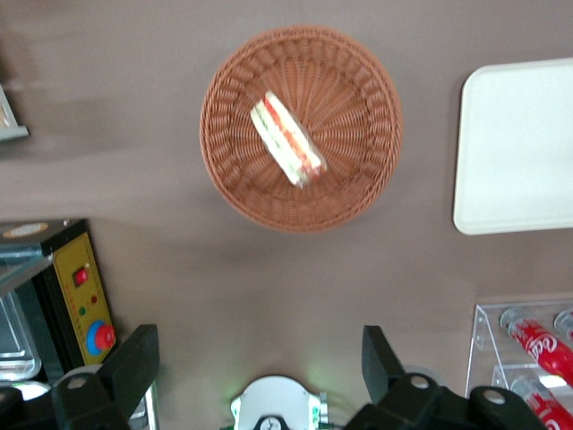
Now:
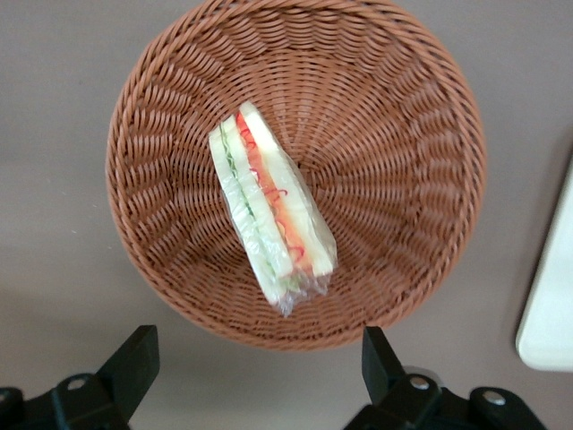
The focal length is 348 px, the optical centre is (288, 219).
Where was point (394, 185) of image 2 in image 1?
[357, 128]
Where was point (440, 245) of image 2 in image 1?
[385, 156]
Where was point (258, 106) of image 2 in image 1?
[274, 92]
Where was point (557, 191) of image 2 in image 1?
[457, 118]
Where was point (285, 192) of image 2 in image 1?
[293, 132]
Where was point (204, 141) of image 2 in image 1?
[247, 117]
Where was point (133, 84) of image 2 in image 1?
[211, 90]
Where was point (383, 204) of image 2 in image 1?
[352, 140]
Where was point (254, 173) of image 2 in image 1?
[277, 126]
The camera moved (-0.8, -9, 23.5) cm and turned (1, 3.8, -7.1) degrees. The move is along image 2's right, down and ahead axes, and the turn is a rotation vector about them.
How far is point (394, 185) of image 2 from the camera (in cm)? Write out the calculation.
In image 1: (357, 128)
Lens distortion: small
With the camera's turn undone = (357, 128) rotated by (-1, -3.8, 7.1) degrees = (343, 143)
Disparity in x = 343 - 394 = -51 px
Pixels from centre = 343 - 288 = 55 px
Depth = (focal length * move right - pixels from centre * move ahead) / disparity = (348 * (-0.8) - 55 * 23.5) / (-51) = (-278.4 - 1292.5) / (-51) = -1570.9 / (-51) = 30.8 cm
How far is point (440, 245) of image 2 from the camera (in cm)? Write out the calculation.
In image 1: (385, 156)
Lens distortion: small
With the camera's turn undone = (385, 156) rotated by (-1, -3.8, 7.1) degrees = (367, 174)
Disparity in x = 367 - 440 = -73 px
Pixels from centre = 367 - 288 = 79 px
Depth = (focal length * move right - pixels from centre * move ahead) / disparity = (348 * (-0.8) - 79 * 23.5) / (-73) = (-278.4 - 1856.5) / (-73) = -2134.9 / (-73) = 29.2 cm
